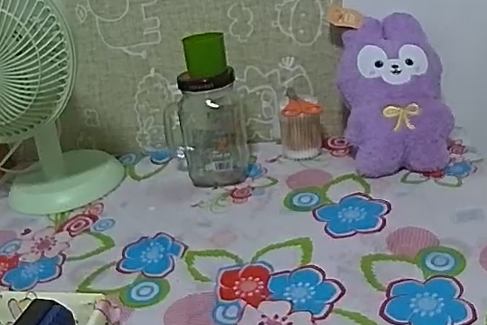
**Quick check: width of the fluffy purple bunny at (401, 124)? (in inches) Round it. Digits only.**
5

**Can you tell how far the fluffy purple bunny at (401, 124) is from the camera? (in inches) Round it. Digits only.**
27

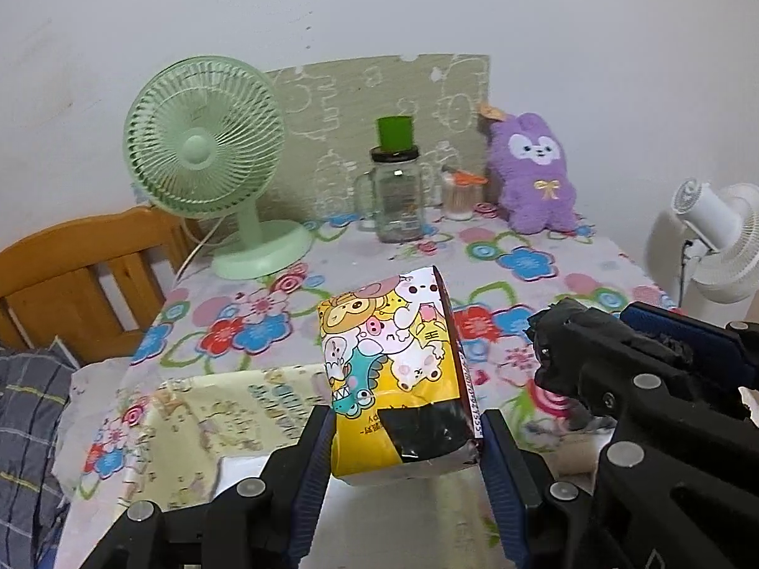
**Can you tell how far the cartoon-printed packet at (401, 392) is from the camera? (in inches) Round it. Digits only.**
5

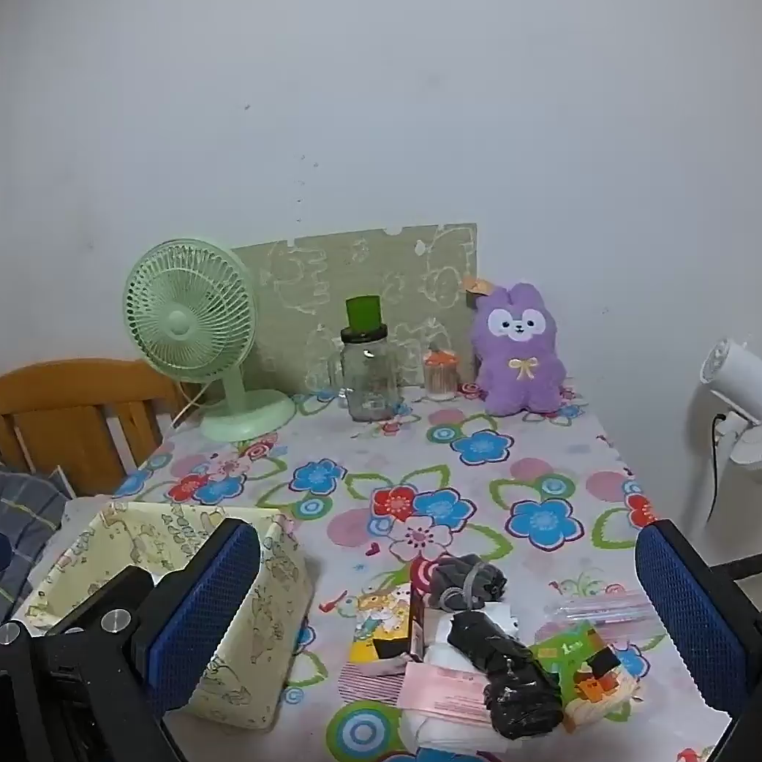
**Can you tell how far the green desk fan at (189, 300) is from the camera? (in inches) Round it. Digits only.**
21

